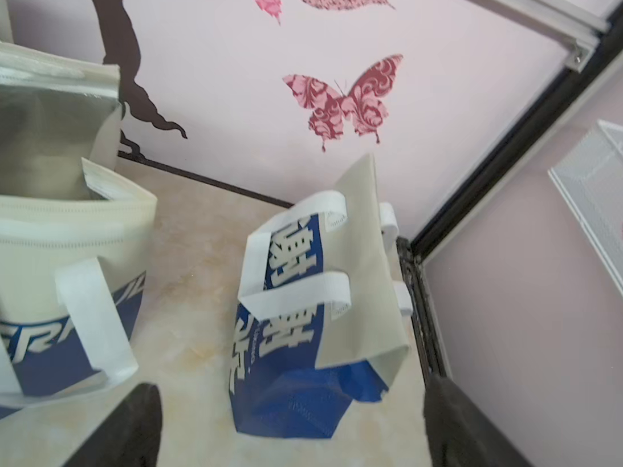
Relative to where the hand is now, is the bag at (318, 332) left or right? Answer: right
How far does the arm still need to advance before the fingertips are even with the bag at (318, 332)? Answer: approximately 0.185 m
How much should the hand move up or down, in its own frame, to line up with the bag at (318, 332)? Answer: 0.170 m down
